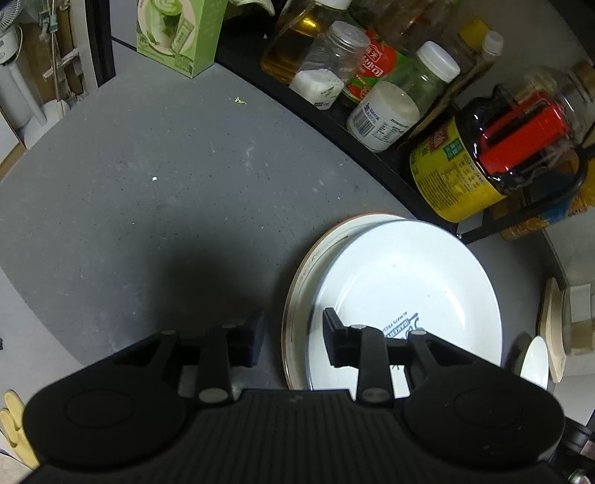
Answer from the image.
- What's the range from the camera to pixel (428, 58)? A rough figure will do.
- 7 in
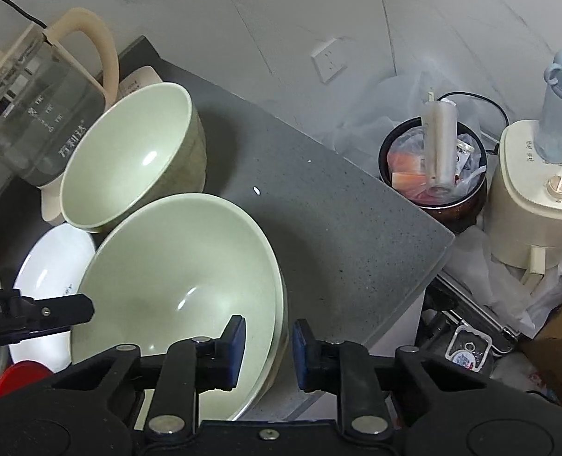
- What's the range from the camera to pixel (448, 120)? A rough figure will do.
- 23 in
